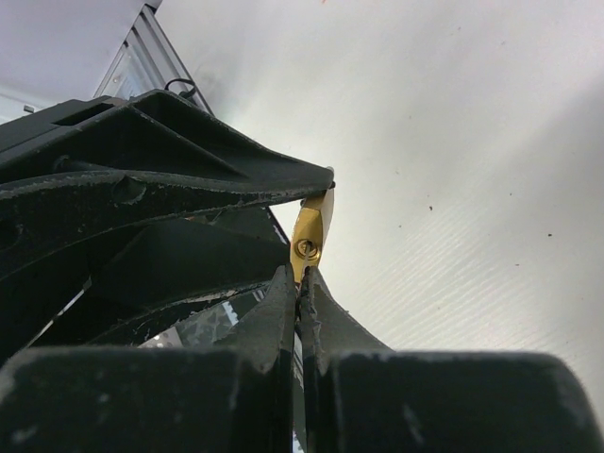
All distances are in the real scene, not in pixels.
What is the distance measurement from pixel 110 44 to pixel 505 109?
663mm

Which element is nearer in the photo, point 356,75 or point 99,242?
point 99,242

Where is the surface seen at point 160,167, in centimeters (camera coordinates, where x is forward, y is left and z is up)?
(14.6, 5.0, 2.1)

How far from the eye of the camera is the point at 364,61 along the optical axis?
0.423 metres

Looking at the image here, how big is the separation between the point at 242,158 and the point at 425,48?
0.974 ft

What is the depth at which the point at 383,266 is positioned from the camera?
15.62 inches

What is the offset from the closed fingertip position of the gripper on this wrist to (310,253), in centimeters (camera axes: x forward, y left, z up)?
(1.2, -0.4, 0.7)

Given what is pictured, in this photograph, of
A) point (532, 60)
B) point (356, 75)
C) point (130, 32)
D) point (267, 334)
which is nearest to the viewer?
point (267, 334)

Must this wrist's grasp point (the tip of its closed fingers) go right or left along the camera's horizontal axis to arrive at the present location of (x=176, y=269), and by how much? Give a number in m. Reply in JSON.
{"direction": "left", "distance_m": 0.050}

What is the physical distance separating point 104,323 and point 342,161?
32.8 cm

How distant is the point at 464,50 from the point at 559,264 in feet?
0.657

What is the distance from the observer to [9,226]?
0.309ft

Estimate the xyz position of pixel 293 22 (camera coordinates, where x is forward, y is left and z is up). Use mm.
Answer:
(484, 9, 243)

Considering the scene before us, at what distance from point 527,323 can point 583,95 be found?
0.590 ft

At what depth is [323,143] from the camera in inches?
17.66

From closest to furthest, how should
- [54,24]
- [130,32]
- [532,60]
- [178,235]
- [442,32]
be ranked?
1. [178,235]
2. [532,60]
3. [442,32]
4. [54,24]
5. [130,32]

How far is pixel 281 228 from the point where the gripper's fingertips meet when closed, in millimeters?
328

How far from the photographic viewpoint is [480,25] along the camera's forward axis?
35.4 centimetres

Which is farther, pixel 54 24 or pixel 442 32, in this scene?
pixel 54 24

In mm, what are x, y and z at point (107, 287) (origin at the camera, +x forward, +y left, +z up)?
(154, 74, -23)

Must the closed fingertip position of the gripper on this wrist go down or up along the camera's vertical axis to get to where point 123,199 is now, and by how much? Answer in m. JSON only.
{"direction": "up", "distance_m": 0.025}

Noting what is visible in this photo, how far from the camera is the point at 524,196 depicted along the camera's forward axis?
1.071 feet

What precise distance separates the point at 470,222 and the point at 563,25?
168 millimetres

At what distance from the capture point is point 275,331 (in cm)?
8.6

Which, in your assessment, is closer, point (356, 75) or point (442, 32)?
point (442, 32)

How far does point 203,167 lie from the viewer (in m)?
0.151

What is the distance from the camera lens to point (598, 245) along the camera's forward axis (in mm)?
295
